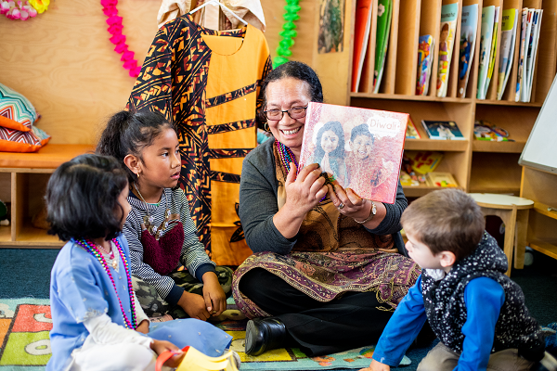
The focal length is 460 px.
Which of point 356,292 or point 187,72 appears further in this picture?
point 187,72

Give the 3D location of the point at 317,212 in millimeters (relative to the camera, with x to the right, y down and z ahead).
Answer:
(137, 95, 1615)

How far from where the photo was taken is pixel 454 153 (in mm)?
2881

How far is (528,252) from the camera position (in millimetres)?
2553

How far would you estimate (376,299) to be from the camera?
4.78ft

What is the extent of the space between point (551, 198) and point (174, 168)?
2.07 meters

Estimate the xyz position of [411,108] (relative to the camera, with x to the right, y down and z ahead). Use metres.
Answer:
(0.85, -0.49, 2.95)

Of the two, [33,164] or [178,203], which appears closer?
[178,203]

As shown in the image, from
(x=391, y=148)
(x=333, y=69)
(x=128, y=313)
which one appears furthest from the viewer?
(x=333, y=69)

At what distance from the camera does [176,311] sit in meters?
1.52

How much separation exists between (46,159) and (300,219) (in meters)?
1.55

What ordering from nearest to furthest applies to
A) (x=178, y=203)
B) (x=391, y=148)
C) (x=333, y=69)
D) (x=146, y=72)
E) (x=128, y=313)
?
(x=128, y=313) → (x=391, y=148) → (x=178, y=203) → (x=146, y=72) → (x=333, y=69)

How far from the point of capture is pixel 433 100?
2703 millimetres

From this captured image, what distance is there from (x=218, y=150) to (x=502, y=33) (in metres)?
1.79

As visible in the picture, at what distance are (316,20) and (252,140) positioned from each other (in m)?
1.12

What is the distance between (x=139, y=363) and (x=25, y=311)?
95 cm

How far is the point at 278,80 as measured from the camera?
1575mm

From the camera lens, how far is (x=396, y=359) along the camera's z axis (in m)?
1.18

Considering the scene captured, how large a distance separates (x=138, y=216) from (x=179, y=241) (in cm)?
18

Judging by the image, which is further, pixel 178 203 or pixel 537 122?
pixel 537 122

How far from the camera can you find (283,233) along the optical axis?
146cm

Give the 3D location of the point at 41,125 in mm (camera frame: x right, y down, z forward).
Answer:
(-1414, -357, 2766)

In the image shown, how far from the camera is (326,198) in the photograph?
5.38ft
